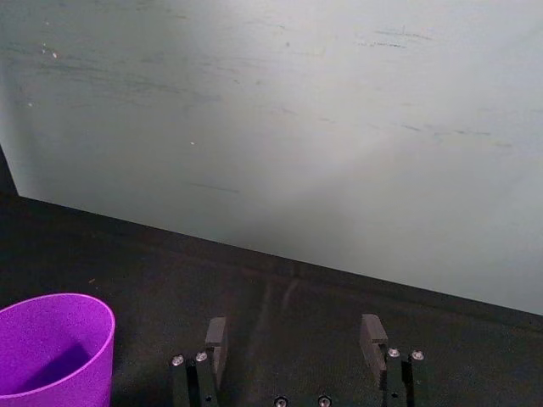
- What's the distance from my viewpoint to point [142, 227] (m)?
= 0.424
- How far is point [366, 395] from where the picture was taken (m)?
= 0.257
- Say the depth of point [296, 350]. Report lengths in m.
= 0.287
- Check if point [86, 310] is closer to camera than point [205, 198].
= Yes.
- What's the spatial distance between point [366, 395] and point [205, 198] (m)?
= 0.564
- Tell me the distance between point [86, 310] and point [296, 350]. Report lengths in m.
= 0.174
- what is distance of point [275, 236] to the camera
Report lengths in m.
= 0.747
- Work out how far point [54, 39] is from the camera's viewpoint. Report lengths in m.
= 0.697
